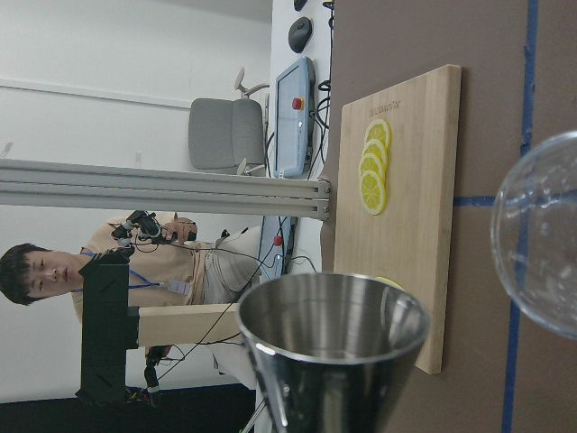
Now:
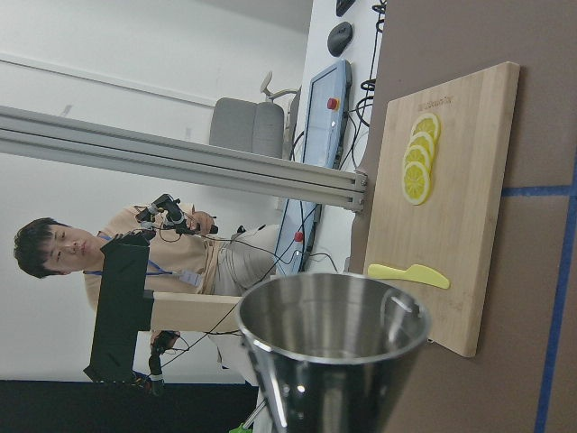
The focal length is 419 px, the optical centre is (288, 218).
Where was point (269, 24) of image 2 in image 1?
[238, 18]
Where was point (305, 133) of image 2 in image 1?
[275, 134]
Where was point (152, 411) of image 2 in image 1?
[159, 419]
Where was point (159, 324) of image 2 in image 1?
[147, 340]
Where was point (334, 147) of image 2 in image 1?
[304, 148]
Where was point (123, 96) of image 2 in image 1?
[96, 107]
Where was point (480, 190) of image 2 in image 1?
[432, 201]
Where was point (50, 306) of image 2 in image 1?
[44, 325]
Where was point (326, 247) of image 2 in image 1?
[305, 250]
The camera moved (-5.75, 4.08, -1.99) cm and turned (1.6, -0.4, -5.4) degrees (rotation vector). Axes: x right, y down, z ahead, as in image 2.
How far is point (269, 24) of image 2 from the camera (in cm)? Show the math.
Match in image 1: (238, 18)
Lens distortion: small
With the camera's turn undone = (238, 18) rotated by (-1.6, 0.4, 5.4) degrees = (260, 29)
Parallax in x = 260 - 269 = -9 px, too small to triangulate
Estimated depth ~ 272.2 cm
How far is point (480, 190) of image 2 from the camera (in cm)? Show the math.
Match in image 1: (432, 201)
Lens distortion: small
With the camera's turn undone = (432, 201) rotated by (-1.6, 0.4, 5.4) degrees = (436, 226)
Parallax in x = 436 - 480 = -44 px
Pixels from centre = 436 - 288 = 148 px
Depth = (focal length * move right - pixels from centre * move ahead) / parallax = (419 * (-5.75) - 148 * (-1.99)) / (-44) = (-2409.25 - (-294.52)) / (-44) = -2114.73 / (-44) = 48.1 cm
